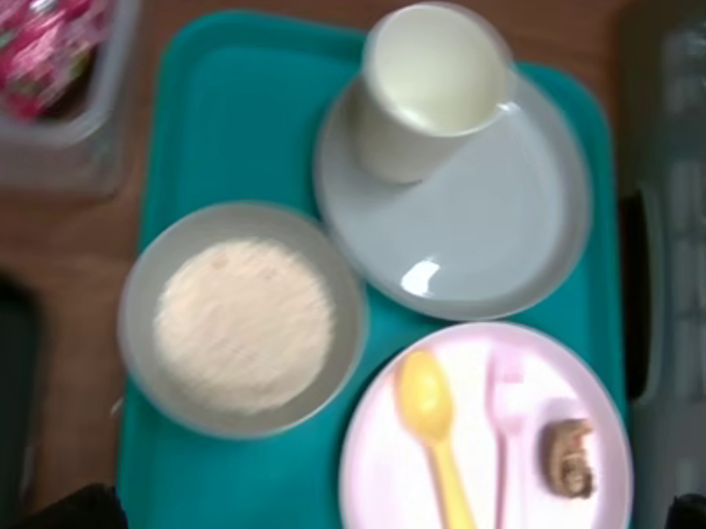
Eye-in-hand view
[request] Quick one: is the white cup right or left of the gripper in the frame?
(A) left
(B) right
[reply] (B) right
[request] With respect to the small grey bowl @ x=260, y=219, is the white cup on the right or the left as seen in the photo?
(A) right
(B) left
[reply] (A) right
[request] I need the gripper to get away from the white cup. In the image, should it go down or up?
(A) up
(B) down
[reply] (B) down
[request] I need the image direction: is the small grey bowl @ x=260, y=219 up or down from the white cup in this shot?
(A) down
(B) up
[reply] (A) down
